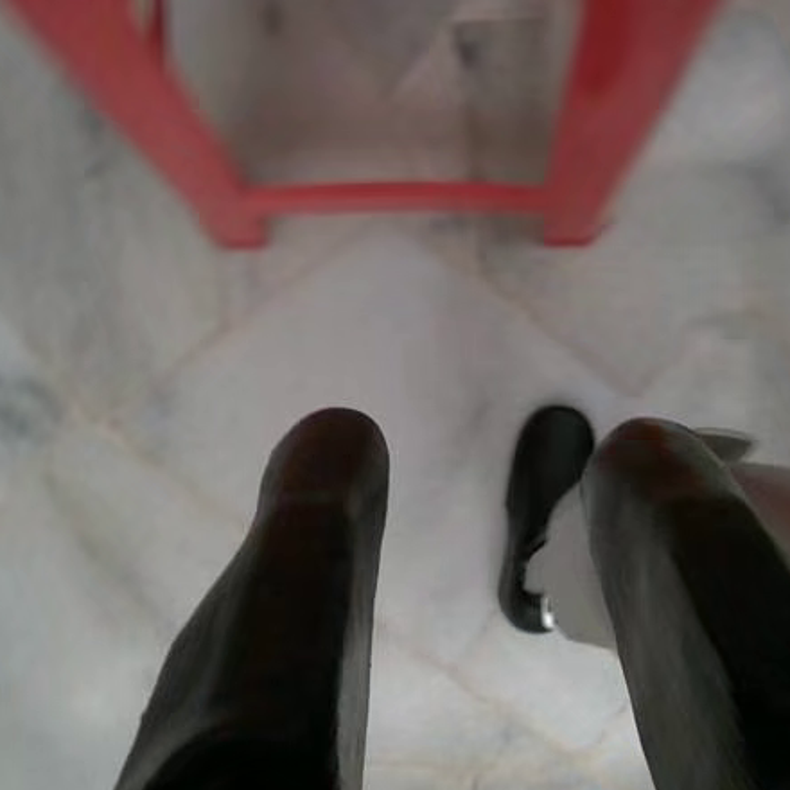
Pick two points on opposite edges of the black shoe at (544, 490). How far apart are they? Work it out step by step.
Real size ≈ 19.9 cm
Endpoints: (513, 626), (563, 407)
Apparent size = √((563 - 513)² + (626 - 407)²) = 225 px
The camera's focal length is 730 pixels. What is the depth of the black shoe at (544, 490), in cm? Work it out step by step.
Depth = focal length · real size / apparent size = 730 · 19.9 / 225 = 64.6 cm
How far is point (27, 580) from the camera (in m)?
0.666
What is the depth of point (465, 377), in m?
0.642
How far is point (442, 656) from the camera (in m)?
0.666
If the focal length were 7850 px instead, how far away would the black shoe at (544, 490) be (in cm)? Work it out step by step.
Depth = focal length · real size / apparent size = 7850 · 19.9 / 225 = 694.3 cm
